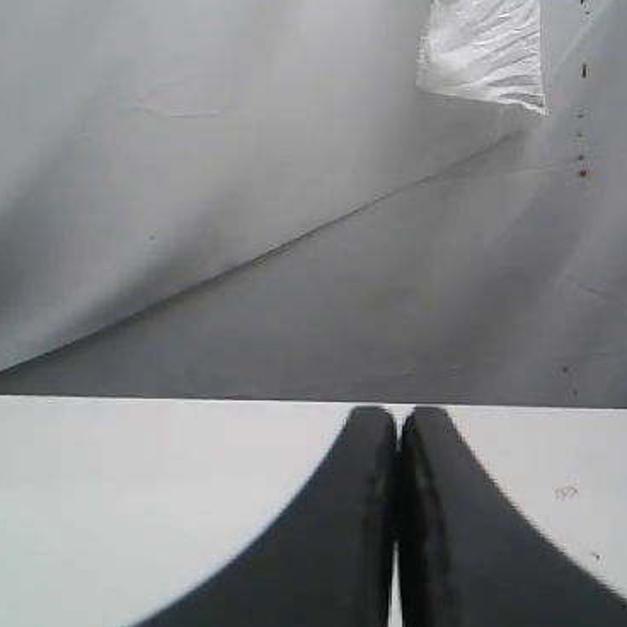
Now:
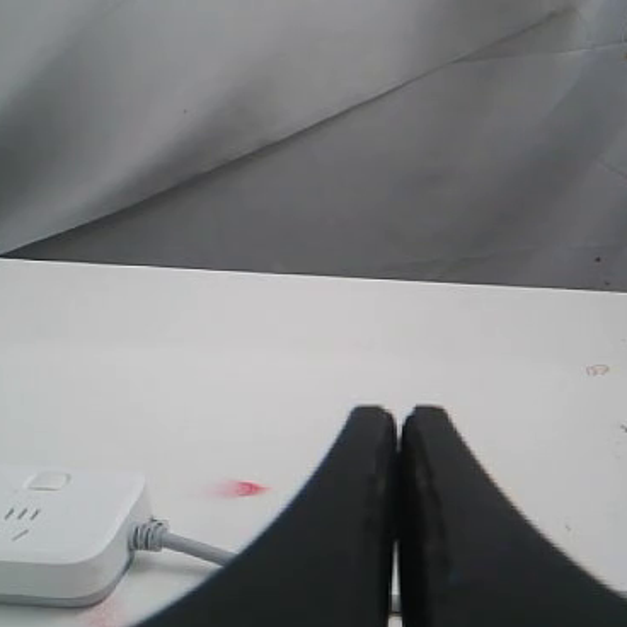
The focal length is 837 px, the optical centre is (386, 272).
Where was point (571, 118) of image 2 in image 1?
[530, 234]
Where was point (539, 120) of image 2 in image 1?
[499, 236]
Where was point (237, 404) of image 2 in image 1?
[203, 544]
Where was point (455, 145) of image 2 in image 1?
[419, 262]
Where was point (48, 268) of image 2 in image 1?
[10, 403]
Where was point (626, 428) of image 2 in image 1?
[598, 554]
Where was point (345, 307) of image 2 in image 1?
[312, 434]
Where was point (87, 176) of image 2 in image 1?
[53, 304]
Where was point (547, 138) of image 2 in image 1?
[508, 254]
